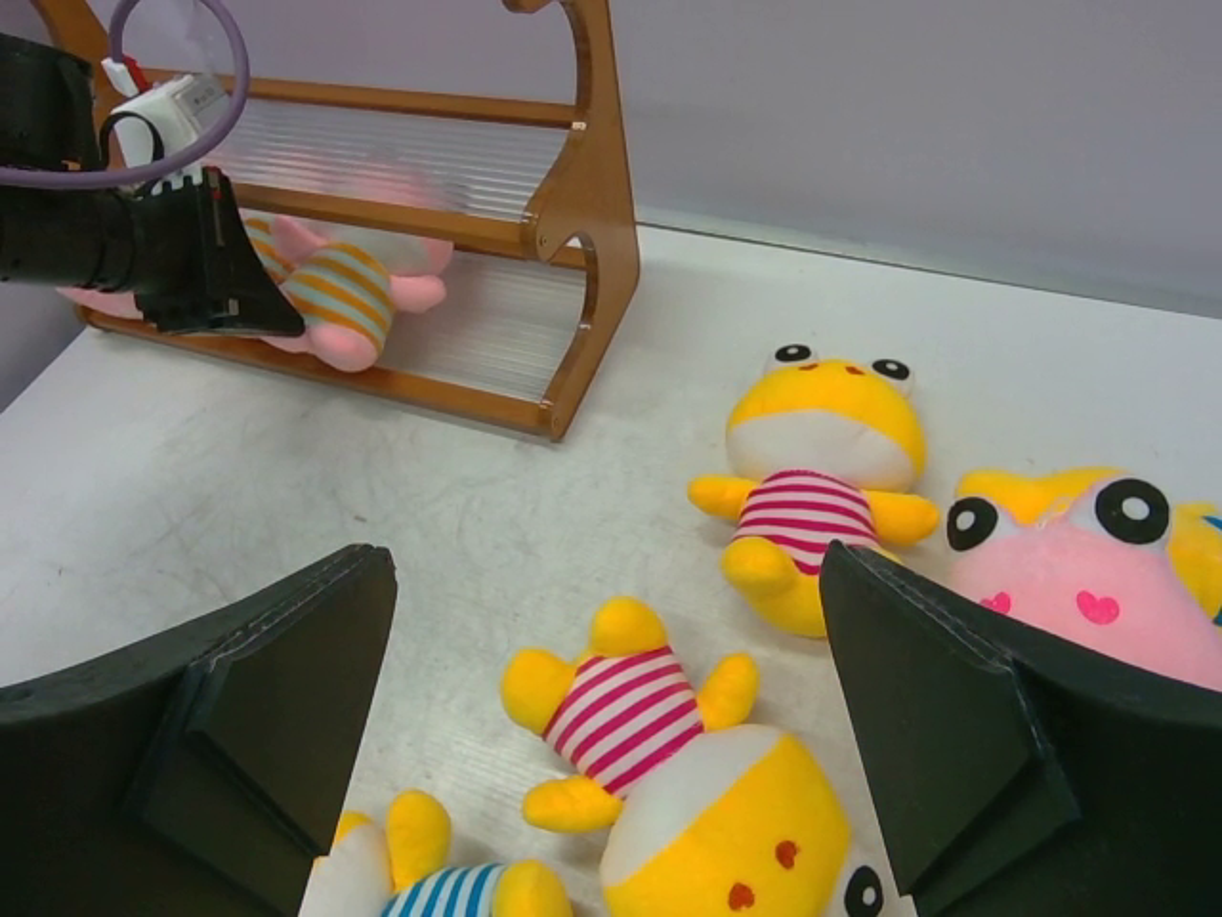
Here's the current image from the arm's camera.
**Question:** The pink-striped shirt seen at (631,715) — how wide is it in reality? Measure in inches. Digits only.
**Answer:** 2.9

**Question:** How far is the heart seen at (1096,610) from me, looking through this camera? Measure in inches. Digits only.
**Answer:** 12.1

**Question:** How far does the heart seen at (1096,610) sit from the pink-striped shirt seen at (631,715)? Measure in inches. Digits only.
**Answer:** 8.3

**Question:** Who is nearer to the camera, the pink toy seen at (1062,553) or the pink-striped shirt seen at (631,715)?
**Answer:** pink toy

